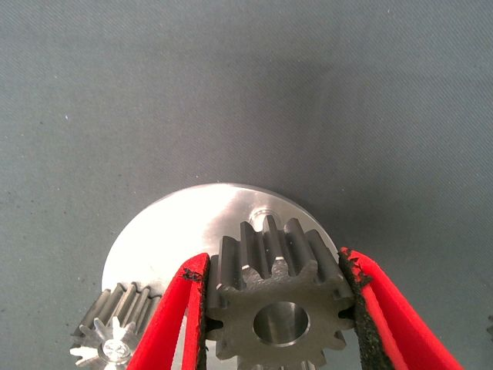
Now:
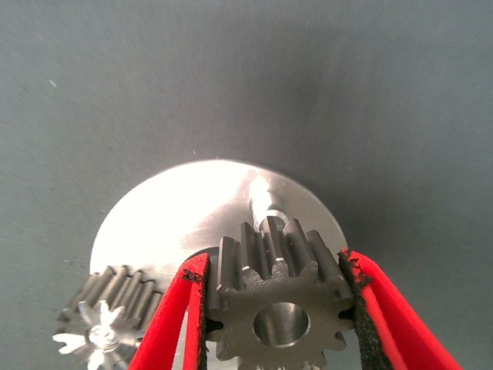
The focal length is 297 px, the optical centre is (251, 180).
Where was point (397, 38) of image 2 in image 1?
[383, 71]
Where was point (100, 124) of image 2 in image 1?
[110, 153]
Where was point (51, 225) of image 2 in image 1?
[64, 246]
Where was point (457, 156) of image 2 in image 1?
[441, 176]
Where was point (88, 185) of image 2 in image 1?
[100, 208]
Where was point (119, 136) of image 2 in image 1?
[127, 164]
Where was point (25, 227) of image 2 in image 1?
[41, 248]
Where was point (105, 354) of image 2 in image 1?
[117, 366]
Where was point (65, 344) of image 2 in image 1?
[81, 357]
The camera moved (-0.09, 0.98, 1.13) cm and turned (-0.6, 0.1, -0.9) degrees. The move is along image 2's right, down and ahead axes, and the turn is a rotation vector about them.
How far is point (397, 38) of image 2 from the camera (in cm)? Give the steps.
Match in image 1: (383, 71)
Lens distortion: small
With the camera's turn undone = (383, 71) rotated by (0.6, -0.1, 0.9) degrees = (385, 70)
Disparity in y = 70 - 38 = 32 px
Pixels from centre = 70 - 180 = -110 px
Depth = (focal length × move down - pixels from centre × move ahead) / disparity = (297 × 0.98 - (-110) × 1.13) / 32 = (291.06 - (-124.3)) / 32 = 415.36 / 32 = 13.0 cm
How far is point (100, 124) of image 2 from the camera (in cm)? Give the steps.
Match in image 1: (110, 153)
Lens distortion: small
With the camera's turn undone = (110, 153) rotated by (0.6, -0.1, 0.9) degrees = (110, 148)
Disparity in y = 148 - 124 = 24 px
Pixels from centre = 148 - 180 = -32 px
Depth = (focal length × move down - pixels from centre × move ahead) / disparity = (297 × 0.98 - (-32) × 1.13) / 24 = (291.06 - (-36.16)) / 24 = 327.22 / 24 = 13.6 cm
